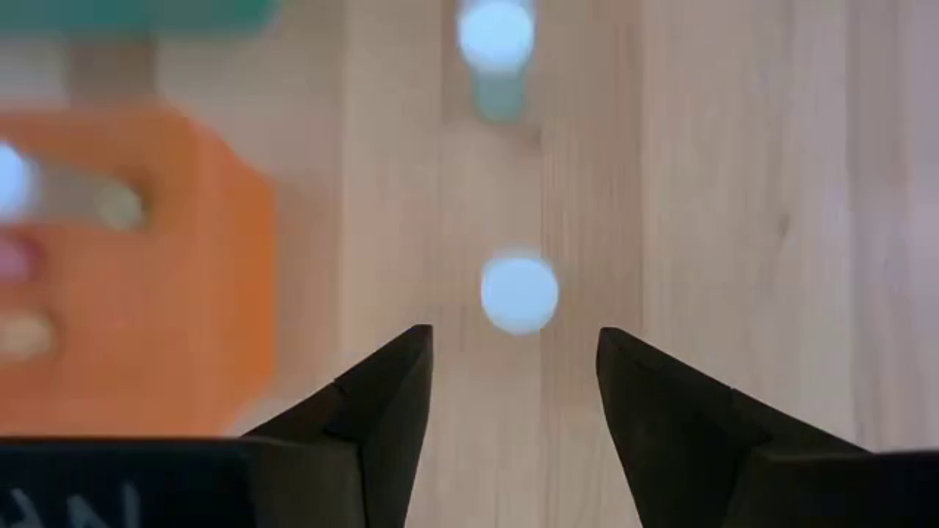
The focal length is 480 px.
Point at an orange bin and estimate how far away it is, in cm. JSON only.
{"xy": [154, 294], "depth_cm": 22.4}
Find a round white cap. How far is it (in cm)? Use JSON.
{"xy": [525, 310], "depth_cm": 16.1}
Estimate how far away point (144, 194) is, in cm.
22.5
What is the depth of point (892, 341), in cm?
20.8
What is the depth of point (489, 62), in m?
0.165
